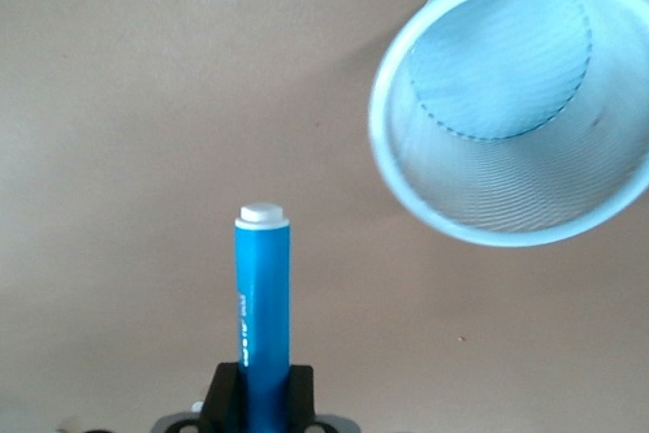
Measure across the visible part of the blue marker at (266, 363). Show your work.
Physical span: about 1.5 cm
Endpoints: (239, 363), (290, 363)
Span in the image = 290 - 239 = 51 px
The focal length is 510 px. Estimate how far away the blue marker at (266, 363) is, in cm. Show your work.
Depth = focal length * physical span / span in the image = 510 * 1.5 / 51 = 15.0 cm
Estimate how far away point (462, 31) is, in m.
0.229
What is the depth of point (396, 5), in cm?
23.6
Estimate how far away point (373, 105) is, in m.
0.164
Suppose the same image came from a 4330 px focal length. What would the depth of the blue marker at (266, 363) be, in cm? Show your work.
Depth = focal length * physical span / span in the image = 4330 * 1.5 / 51 = 127.4 cm
